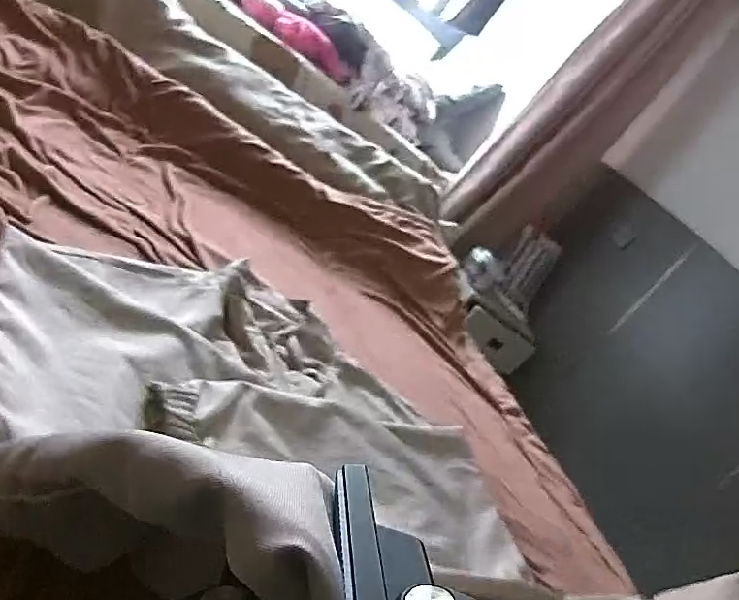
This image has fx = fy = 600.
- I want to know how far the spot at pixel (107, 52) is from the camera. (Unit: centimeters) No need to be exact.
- 91 cm, roughly.
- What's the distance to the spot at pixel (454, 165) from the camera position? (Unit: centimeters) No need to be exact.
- Approximately 245 cm.
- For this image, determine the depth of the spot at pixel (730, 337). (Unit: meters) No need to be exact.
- I'd say 1.70 m.
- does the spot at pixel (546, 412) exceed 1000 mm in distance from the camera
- Yes
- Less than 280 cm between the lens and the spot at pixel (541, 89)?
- Yes
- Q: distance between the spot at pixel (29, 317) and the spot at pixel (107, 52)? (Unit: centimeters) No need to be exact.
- Roughly 71 cm in a straight line.
